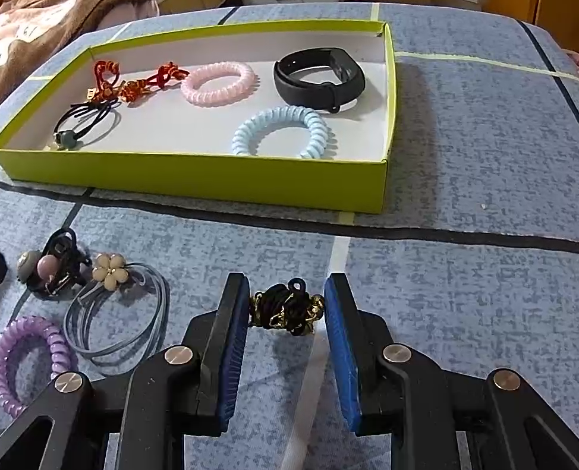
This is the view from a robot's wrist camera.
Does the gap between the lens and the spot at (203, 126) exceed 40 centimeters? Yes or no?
No.
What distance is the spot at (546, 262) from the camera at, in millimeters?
134 millimeters.
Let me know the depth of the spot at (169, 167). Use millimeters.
165 millimeters.
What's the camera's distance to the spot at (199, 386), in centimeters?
7.4 centimeters.
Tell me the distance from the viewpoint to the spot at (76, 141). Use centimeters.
23.0 centimeters.
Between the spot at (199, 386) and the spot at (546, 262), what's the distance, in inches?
5.8 inches.
